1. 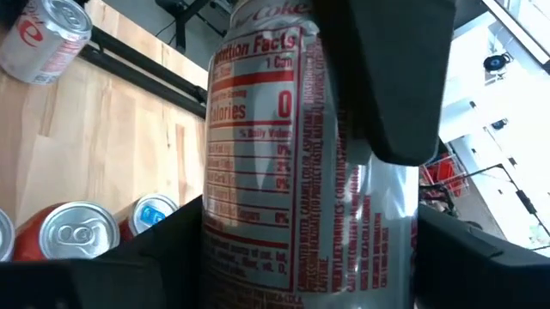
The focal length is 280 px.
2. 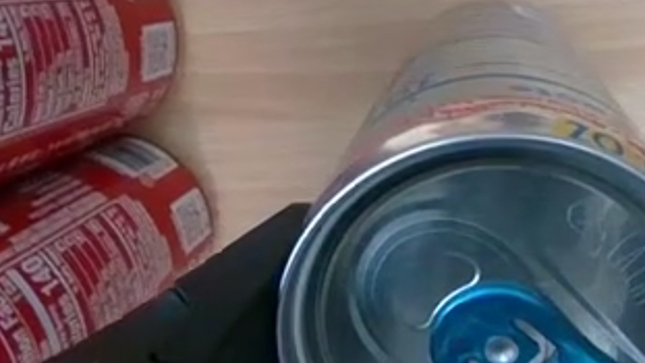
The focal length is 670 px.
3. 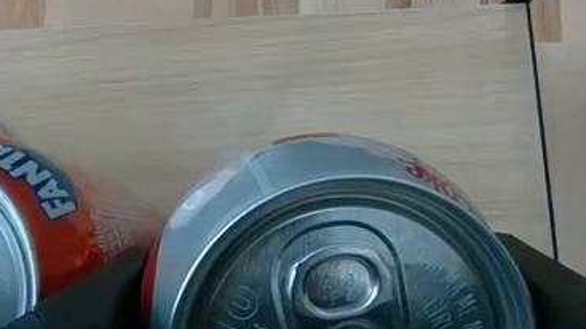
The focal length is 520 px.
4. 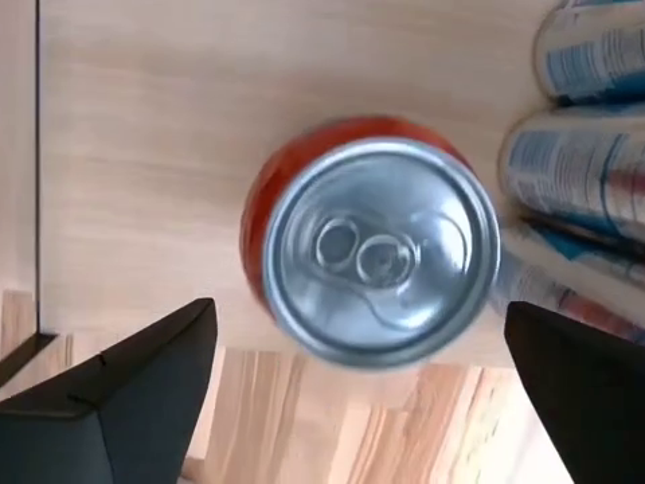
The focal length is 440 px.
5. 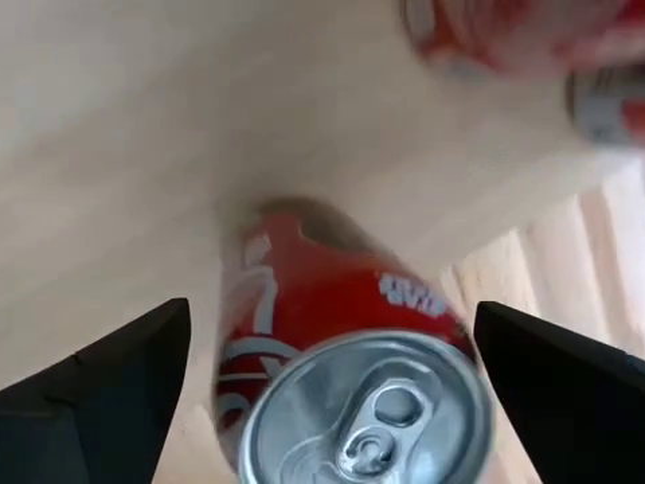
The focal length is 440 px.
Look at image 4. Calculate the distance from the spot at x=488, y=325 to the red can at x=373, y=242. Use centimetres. 15.3 cm
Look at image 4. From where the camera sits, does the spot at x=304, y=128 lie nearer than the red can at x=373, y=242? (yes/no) no
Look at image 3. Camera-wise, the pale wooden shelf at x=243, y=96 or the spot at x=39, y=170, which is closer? the spot at x=39, y=170
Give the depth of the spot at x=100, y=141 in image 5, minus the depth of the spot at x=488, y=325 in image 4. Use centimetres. -6.9 cm
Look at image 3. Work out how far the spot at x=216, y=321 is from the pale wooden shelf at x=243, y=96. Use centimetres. 14.9 cm
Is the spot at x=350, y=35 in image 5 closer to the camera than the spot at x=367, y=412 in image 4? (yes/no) yes
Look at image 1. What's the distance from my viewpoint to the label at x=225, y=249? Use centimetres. 6.8 cm
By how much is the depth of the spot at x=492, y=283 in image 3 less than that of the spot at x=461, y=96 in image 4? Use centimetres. 13.6 cm
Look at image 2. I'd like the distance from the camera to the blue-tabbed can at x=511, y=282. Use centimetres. 7.6 cm
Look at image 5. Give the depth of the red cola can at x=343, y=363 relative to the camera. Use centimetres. 8.1 cm
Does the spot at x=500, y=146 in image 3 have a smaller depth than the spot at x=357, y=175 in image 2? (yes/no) no
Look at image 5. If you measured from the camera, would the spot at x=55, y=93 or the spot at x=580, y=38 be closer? the spot at x=580, y=38
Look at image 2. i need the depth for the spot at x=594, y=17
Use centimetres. 20.0 cm
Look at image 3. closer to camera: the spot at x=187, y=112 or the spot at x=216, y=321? the spot at x=216, y=321
